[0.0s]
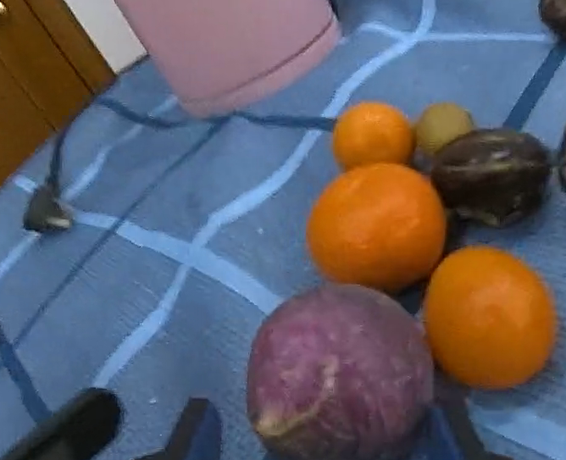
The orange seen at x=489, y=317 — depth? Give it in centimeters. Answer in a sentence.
That's 12 centimetres.

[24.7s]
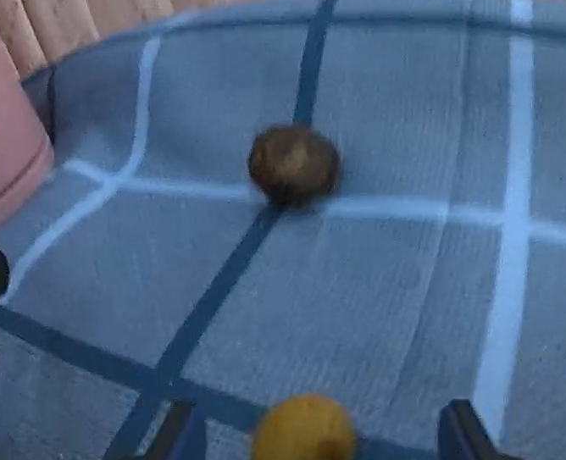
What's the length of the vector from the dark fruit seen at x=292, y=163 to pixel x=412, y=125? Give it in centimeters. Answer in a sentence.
They're about 6 centimetres apart.

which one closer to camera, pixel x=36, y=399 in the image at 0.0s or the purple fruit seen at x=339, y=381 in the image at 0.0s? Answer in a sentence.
It's the purple fruit seen at x=339, y=381 in the image at 0.0s.

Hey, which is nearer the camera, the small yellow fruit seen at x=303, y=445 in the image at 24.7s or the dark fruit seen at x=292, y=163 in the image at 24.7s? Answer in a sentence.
The small yellow fruit is closest.

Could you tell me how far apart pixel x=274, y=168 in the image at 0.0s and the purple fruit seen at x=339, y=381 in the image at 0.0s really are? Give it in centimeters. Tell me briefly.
About 18 centimetres apart.

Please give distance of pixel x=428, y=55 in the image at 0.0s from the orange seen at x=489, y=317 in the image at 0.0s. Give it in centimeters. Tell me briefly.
roughly 21 centimetres

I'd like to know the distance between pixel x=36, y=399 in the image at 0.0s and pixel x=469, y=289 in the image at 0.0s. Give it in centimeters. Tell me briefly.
Around 21 centimetres, point to point.

